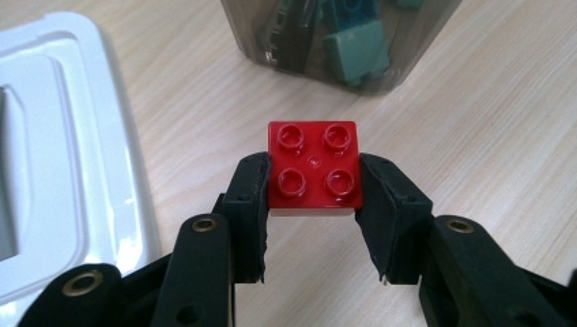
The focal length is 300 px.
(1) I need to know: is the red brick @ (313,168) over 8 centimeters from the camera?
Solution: yes
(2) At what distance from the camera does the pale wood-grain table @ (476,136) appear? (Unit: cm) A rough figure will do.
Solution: I'd estimate 20 centimeters.
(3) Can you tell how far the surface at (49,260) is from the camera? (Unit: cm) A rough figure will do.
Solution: I'd estimate 16 centimeters.
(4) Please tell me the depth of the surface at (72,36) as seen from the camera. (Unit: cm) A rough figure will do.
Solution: About 23 centimeters.
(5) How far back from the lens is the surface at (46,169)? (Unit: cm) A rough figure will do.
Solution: Estimated at 19 centimeters.
